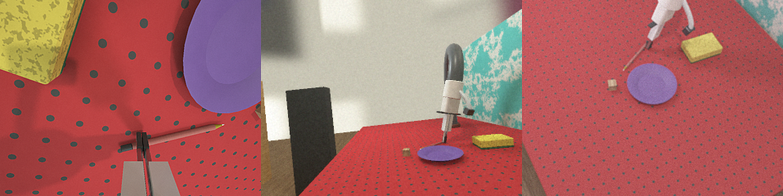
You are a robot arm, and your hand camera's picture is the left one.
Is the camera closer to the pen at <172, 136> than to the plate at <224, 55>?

No.

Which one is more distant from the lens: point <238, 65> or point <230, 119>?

point <230, 119>

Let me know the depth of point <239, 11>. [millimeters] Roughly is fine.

118

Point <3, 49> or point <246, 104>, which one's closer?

point <3, 49>

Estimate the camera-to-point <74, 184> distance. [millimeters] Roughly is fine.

168

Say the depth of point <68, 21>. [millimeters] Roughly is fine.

75

